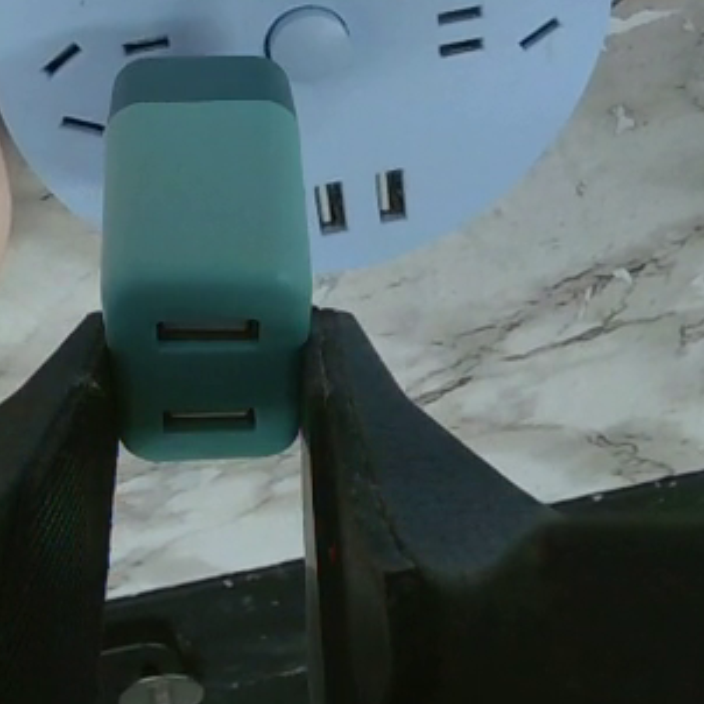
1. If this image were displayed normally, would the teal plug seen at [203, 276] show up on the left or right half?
Left
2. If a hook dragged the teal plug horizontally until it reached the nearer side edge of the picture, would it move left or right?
Left
